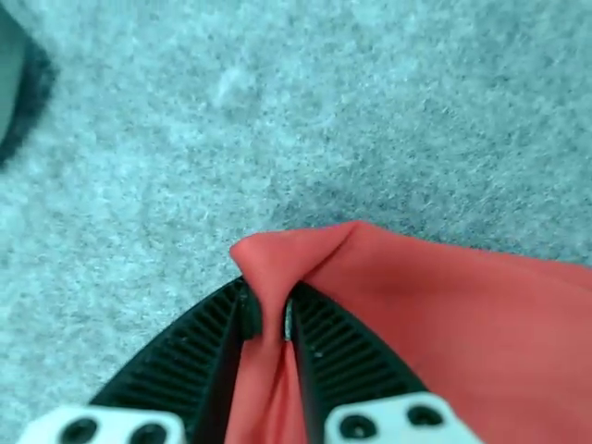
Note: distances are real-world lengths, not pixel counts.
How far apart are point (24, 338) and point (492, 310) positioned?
152mm

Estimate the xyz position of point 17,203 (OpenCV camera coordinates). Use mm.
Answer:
(-79, -4, 125)

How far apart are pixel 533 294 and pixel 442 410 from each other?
7.2cm

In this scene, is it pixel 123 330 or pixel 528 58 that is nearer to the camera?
pixel 528 58

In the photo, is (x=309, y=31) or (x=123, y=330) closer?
(x=309, y=31)

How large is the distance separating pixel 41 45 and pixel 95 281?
70 millimetres

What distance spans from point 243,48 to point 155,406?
0.088 meters

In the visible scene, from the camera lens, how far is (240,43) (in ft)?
0.369

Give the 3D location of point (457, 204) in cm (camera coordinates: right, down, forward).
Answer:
(5.3, -0.4, 13.0)

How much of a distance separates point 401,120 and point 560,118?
0.150 feet

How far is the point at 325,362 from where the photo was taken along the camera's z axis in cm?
9.2

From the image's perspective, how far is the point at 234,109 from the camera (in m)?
0.118

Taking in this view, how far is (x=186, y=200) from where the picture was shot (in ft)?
0.415

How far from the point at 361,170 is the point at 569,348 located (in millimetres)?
88

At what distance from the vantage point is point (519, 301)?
129 millimetres

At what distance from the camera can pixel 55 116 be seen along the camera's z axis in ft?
0.384

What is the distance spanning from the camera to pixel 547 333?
0.434 feet

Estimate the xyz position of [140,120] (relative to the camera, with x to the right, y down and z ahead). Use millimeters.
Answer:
(-40, -27, 118)

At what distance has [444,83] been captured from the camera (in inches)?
4.62

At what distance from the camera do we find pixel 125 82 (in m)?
0.115
